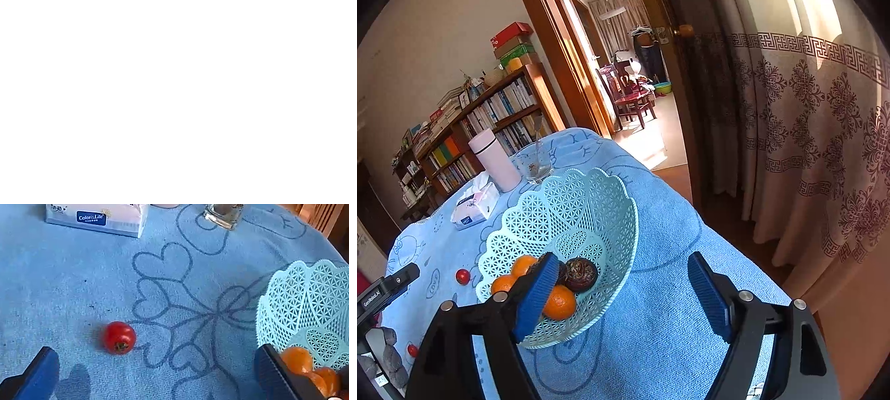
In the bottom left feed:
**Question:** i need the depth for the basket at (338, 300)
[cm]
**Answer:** That's 27.7 centimeters.

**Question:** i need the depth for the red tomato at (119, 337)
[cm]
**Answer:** That's 22.0 centimeters.

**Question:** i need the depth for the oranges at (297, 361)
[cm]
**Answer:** That's 21.4 centimeters.

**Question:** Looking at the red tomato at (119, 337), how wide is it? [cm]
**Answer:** I'd put it at 2.9 centimeters.

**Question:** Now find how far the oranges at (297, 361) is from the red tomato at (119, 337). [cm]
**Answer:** That's roughly 15.9 centimeters.

